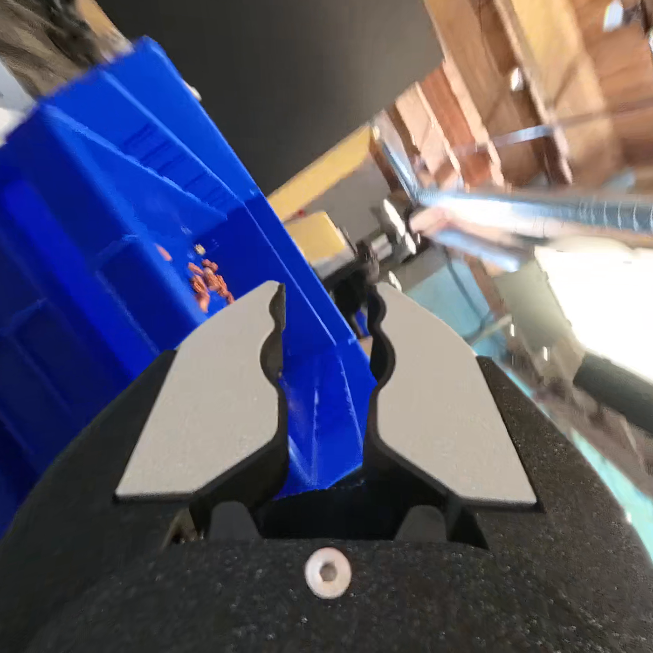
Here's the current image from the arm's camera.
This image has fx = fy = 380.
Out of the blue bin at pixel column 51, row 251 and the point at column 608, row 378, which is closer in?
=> The blue bin at pixel column 51, row 251.
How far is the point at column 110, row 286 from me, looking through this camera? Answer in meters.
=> 0.160m.
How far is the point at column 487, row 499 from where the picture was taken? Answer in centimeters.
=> 6.4cm.
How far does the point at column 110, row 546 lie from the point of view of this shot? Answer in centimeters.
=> 5.7cm.
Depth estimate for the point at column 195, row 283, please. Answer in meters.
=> 0.338m.
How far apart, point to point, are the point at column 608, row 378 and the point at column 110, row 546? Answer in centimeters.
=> 73.2cm.
